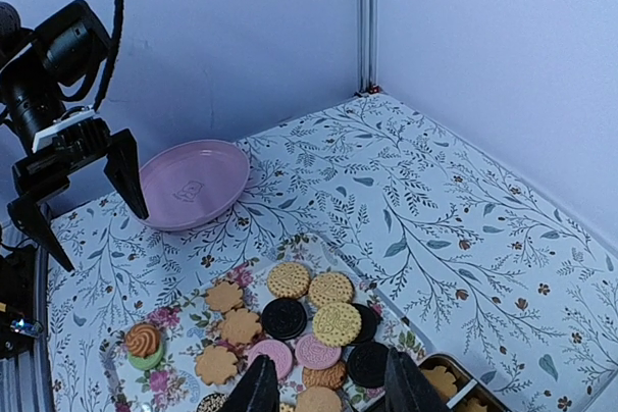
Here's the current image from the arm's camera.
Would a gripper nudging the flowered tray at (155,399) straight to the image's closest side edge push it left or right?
Left.
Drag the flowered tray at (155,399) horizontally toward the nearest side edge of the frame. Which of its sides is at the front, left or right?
Left.
